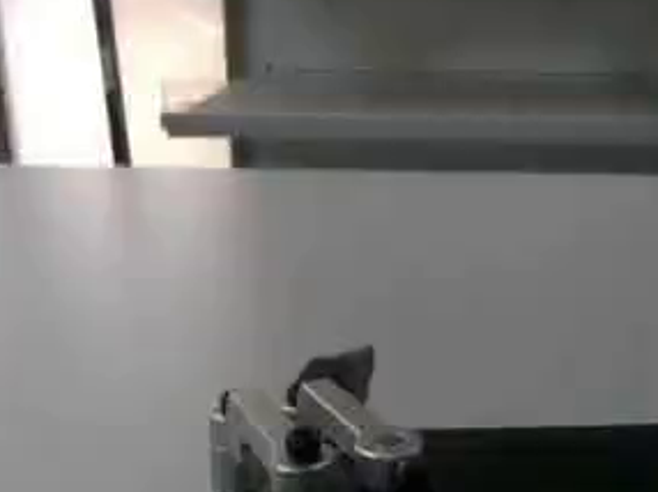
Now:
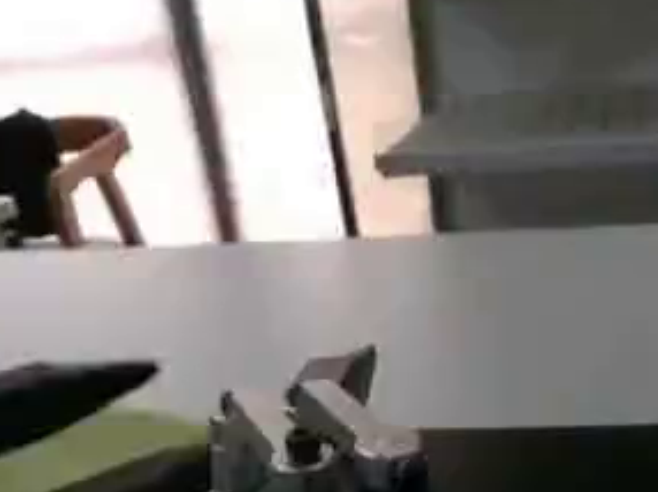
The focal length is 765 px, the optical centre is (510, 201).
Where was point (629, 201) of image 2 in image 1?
hidden
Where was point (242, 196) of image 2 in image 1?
[26, 158]
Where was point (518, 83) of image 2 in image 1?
[332, 60]
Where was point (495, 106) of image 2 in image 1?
[304, 79]
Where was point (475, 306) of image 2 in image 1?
[183, 230]
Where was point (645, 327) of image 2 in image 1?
[348, 252]
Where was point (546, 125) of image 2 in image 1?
[350, 99]
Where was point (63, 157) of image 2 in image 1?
out of view
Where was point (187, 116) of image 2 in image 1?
out of view
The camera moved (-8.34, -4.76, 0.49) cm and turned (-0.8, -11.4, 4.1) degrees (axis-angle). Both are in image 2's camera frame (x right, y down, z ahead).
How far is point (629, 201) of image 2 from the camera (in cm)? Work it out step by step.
Same point in image 1: hidden, so can't triangulate
Depth by eye ≈ 153.4 cm
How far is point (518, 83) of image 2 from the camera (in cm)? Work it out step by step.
Same point in image 1: (332, 60)
Lens distortion: small
With the camera's turn undone = (332, 60) rotated by (0.8, 11.4, -4.1) degrees = (477, 60)
Parallax in x = 477 − 518 = -41 px
Pixels from centre = 477 − 510 = -33 px
Depth = (focal length × move right − pixels from centre × move ahead) ÷ parallax = (765 × (-8.34) − (-33) × 0.49) ÷ (-41) = (-6380.1 − (-16.17)) ÷ (-41) = -6363.93 ÷ (-41) = 155.2 cm
